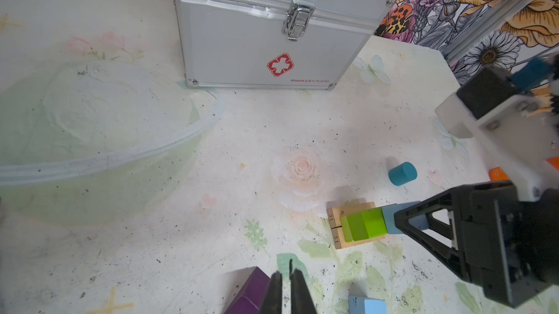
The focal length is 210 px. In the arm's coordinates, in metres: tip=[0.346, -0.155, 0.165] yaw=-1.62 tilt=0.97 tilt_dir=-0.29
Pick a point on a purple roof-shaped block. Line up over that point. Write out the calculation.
Purple roof-shaped block: at (246, 301)
Spot straight below the gripper: (239, 282)
Offset right in the image ~ 0.004 m
Offset up in the image ~ -0.016 m
Image right, in the arm's axes = (cos(yaw), sin(yaw)) = (cos(-1.62), sin(-1.62)) = (-0.049, -0.999)
Image up, in the arm's axes = (-sin(yaw), cos(yaw)) = (0.999, -0.049)
Move = offset right * image right + offset up * image up = 0.004 * (-0.049, -0.999) + (-0.016) * (0.999, -0.049) = (-0.016, -0.003) m
New position = tip + move = (0.346, -0.155) + (-0.016, -0.003) = (0.330, -0.158) m
Length of the move = sqrt((-0.016)**2 + (-0.003)**2) = 0.016 m
Lined up already (within 0.02 m)? 0.016 < 0.02, so yes
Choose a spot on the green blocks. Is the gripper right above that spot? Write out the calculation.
Green blocks: at (364, 224)
Spot straight below the gripper: (239, 282)
Offset right in the image ~ 0.127 m
Offset up in the image ~ 0.052 m
Image right, in the arm's axes = (cos(yaw), sin(yaw)) = (cos(-1.62), sin(-1.62)) = (-0.049, -0.999)
Image up, in the arm's axes = (-sin(yaw), cos(yaw)) = (0.999, -0.049)
Move = offset right * image right + offset up * image up = 0.127 * (-0.049, -0.999) + 0.052 * (0.999, -0.049) = (0.046, -0.129) m
New position = tip + move = (0.346, -0.155) + (0.046, -0.129) = (0.392, -0.284) m
Length of the move = sqrt(0.046**2 + (-0.129)**2) = 0.137 m
Lined up (within 0.02 m)? 0.137 >= 0.02, so no
